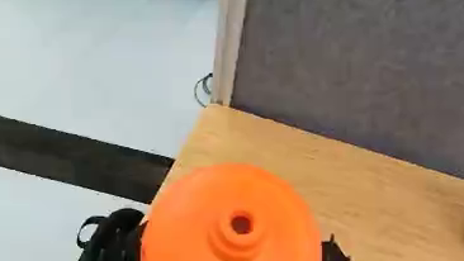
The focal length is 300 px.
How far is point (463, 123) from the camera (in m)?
0.551
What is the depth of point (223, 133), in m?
0.618
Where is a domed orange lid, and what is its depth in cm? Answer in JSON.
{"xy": [231, 238], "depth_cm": 10.2}
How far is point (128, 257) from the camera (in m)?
0.141
